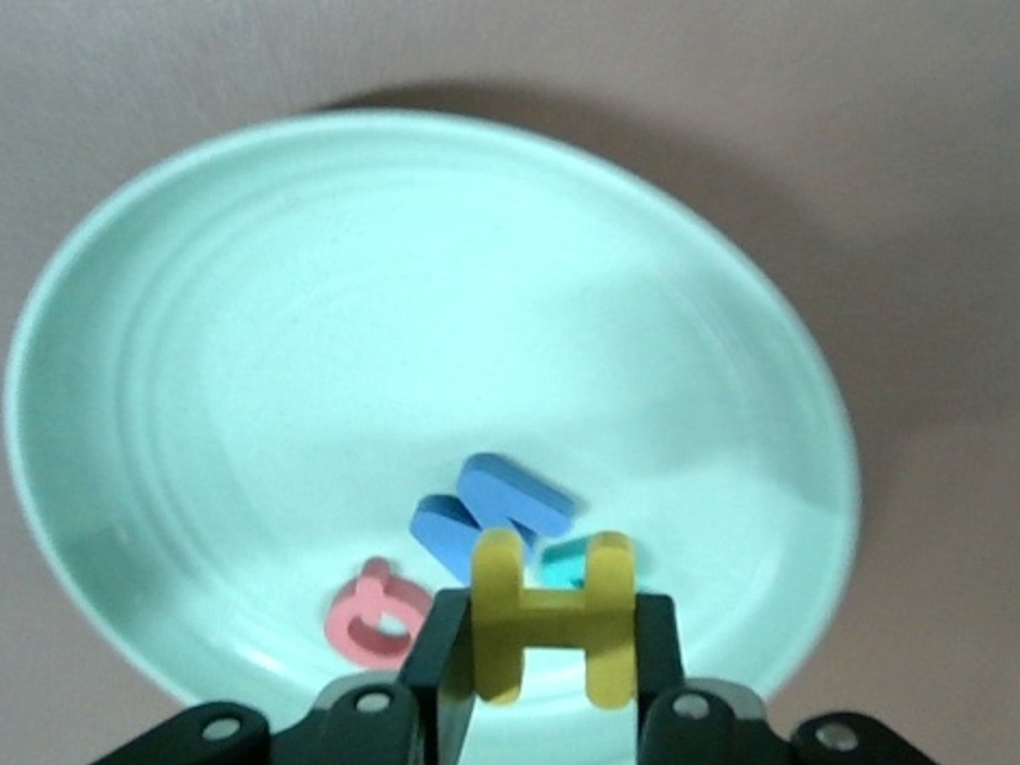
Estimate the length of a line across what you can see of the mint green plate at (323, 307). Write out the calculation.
Actual size ≈ 18.7 cm
Opposite edges: (8, 439), (832, 384)
Apparent size = √((832 - 8)² + (439 - 384)²) = 826 px
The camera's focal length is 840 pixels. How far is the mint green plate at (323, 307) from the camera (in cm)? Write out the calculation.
Distance from the camera = focal length · actual size / apparent size = 840 · 18.7 / 826 = 19.0 cm
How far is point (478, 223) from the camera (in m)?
0.185
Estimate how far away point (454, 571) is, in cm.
22.4
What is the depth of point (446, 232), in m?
0.187
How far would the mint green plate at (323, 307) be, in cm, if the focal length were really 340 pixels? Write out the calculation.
Distance from the camera = focal length · actual size / apparent size = 340 · 18.7 / 826 = 7.7 cm
